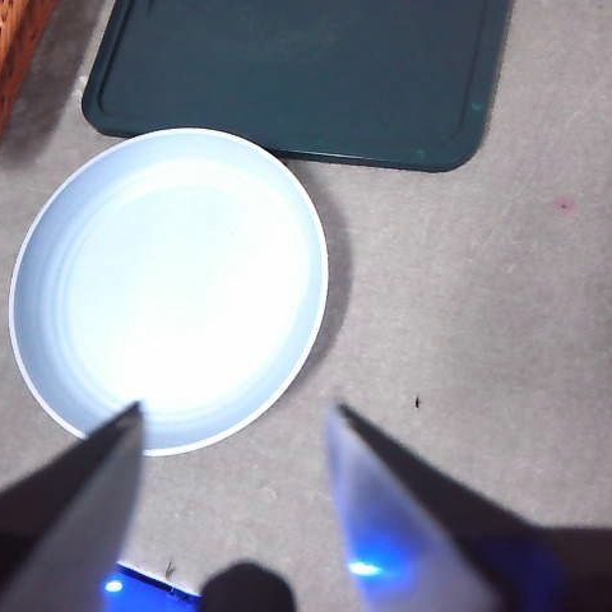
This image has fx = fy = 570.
Question: Is the blue plate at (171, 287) beyond where the jaws end up after a 4 in advance along their pointing direction?
A: No B: Yes
Answer: B

Question: To grab the blue plate, do I steer left or right?
A: right B: left
Answer: B

